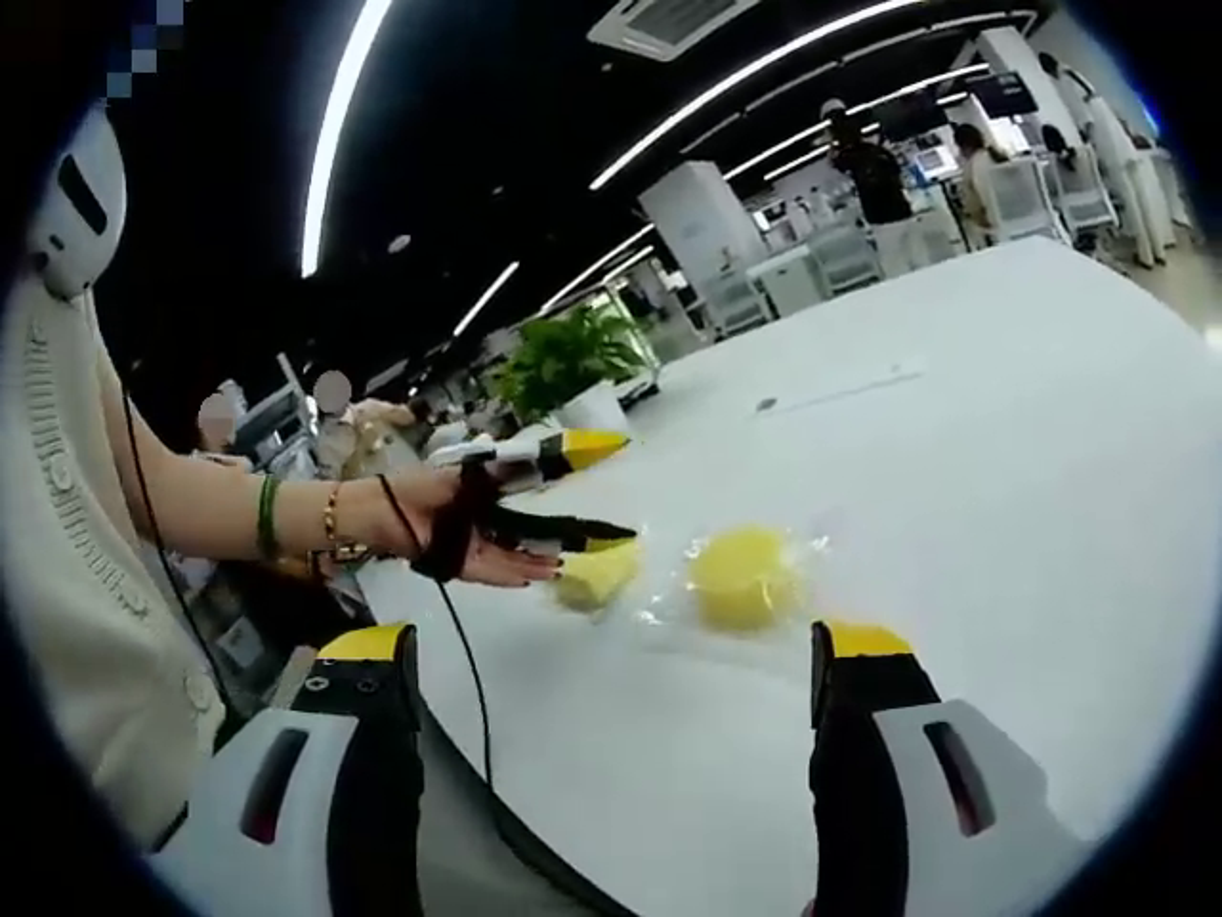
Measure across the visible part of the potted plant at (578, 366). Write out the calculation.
True size ≈ 29.4 cm
Edges: (508, 360), (636, 371)
Size in the image = √((636 - 508)² + (371 - 360)²) = 128 px
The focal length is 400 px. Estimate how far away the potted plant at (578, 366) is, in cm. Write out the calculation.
Depth = focal length · true size / size in the image = 400 · 29.4 / 128 = 91.9 cm
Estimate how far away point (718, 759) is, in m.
0.179
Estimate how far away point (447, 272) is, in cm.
413.6
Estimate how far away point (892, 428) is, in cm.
34.6
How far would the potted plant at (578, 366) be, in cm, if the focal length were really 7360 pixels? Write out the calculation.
Depth = focal length · true size / size in the image = 7360 · 29.4 / 128 = 1690.5 cm
